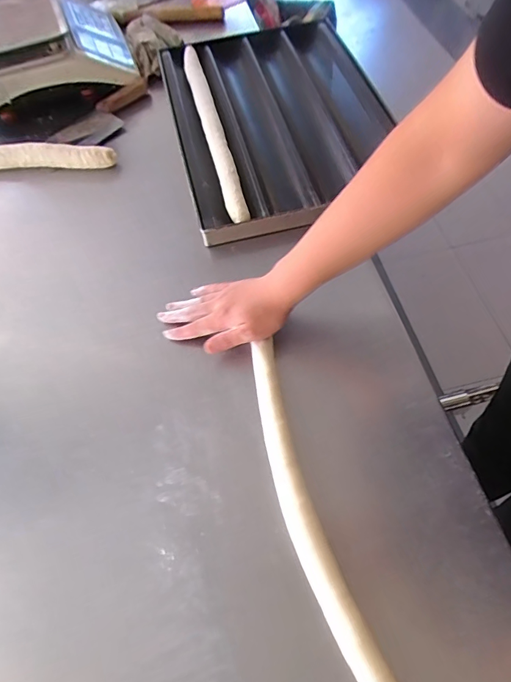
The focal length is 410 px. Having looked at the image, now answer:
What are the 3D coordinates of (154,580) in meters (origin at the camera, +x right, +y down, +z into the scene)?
(-0.114, 0.270, 0.441)

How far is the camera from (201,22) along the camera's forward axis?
1168 mm

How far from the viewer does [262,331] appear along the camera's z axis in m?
0.557

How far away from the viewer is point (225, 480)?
495 millimetres

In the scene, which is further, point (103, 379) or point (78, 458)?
point (103, 379)

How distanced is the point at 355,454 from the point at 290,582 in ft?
0.559

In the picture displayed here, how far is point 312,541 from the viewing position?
416 millimetres

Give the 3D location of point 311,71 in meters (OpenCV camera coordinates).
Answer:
(0.140, -0.648, 1.086)

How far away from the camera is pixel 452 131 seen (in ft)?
1.288

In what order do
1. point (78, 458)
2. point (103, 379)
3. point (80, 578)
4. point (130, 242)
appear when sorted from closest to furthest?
point (80, 578) → point (78, 458) → point (103, 379) → point (130, 242)

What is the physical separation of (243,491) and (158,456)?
12.0 centimetres

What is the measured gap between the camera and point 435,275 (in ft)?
5.840

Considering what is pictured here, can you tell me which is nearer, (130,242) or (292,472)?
(292,472)

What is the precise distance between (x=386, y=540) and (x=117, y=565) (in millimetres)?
312

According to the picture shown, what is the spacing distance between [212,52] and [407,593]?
46.43 inches

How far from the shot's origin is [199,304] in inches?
24.35

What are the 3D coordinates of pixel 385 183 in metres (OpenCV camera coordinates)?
(0.135, -0.158, 0.438)

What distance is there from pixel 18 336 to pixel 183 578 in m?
0.452

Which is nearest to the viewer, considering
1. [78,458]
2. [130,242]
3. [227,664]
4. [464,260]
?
[227,664]

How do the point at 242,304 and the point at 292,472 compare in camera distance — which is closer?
the point at 292,472

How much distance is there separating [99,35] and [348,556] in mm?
1225

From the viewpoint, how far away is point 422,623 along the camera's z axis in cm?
40.3

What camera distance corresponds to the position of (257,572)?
0.433 meters
